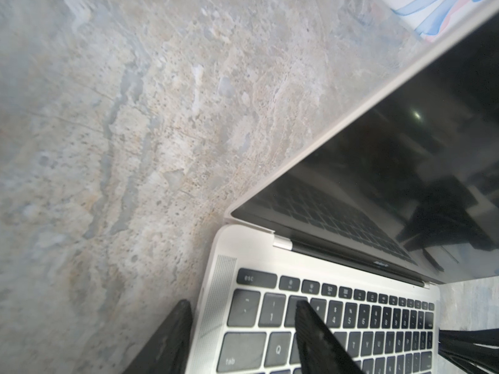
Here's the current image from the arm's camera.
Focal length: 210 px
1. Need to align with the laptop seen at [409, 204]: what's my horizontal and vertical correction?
right by 0.072 m; up by 0.041 m
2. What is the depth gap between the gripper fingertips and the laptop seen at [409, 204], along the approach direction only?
0.017 m
